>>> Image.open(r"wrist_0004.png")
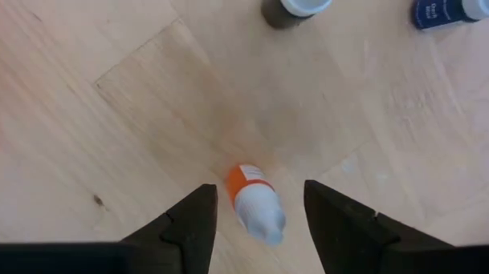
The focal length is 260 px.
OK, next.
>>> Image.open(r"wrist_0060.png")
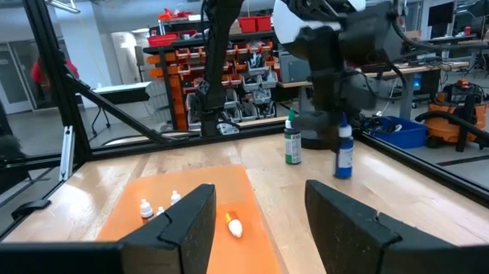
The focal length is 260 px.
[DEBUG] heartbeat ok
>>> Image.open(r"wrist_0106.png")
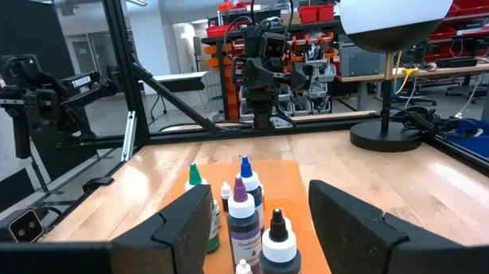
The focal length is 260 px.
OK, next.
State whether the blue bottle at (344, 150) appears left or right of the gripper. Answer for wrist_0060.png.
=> right
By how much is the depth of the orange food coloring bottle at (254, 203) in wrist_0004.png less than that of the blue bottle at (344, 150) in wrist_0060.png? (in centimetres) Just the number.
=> 37.6
